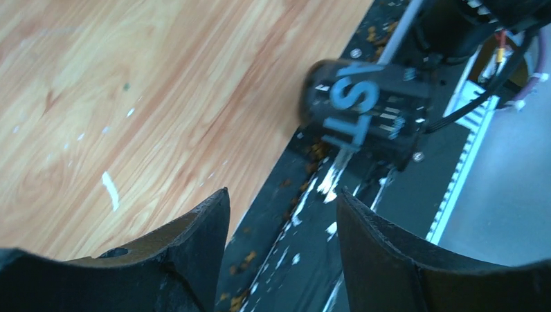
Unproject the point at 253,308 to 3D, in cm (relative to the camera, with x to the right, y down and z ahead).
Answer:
(-1.8, 12.8, 24.9)

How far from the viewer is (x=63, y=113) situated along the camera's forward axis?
272 mm

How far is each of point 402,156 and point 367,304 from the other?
156 millimetres

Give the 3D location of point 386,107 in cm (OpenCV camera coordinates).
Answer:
(8.0, -3.5, 21.3)

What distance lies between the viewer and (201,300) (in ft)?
0.33

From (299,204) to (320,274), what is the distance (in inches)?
2.51

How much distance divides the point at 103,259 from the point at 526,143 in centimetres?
37.3

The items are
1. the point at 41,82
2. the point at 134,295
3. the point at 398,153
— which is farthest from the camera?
the point at 41,82

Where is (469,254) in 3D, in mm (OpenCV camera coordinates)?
(179, 90, 265)

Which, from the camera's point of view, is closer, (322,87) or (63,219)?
(322,87)

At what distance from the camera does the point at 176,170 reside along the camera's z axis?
268 mm

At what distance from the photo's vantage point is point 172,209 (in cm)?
26.1

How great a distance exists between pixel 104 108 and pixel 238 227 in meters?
0.16

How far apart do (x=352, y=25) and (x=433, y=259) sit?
292 mm

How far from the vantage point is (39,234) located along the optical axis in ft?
0.82

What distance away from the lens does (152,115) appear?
0.28 meters

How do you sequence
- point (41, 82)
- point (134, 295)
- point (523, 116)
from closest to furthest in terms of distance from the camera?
point (134, 295)
point (41, 82)
point (523, 116)

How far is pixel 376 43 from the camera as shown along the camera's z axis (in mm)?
325

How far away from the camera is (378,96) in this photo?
214 millimetres

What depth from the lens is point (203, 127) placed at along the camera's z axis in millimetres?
277

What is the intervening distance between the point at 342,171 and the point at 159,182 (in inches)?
6.51

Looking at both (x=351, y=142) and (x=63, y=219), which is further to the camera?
(x=63, y=219)

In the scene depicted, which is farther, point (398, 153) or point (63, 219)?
point (63, 219)
